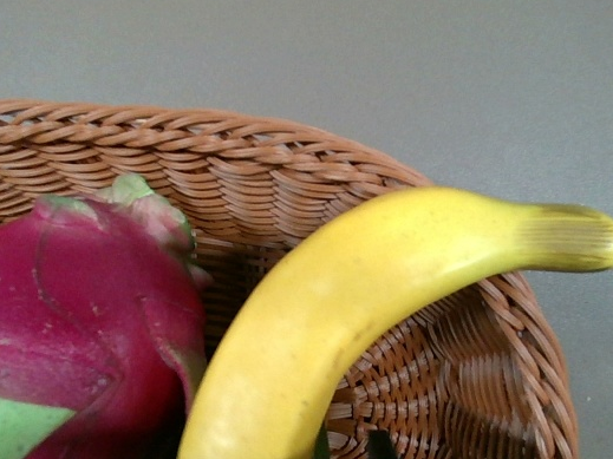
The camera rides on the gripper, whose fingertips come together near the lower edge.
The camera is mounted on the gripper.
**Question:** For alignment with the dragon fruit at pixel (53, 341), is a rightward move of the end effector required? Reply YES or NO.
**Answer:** NO.

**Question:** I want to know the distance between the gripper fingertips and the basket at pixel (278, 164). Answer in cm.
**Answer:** Around 10.2 centimetres to the basket at pixel (278, 164).

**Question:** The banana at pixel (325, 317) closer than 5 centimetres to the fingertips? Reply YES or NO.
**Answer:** NO.

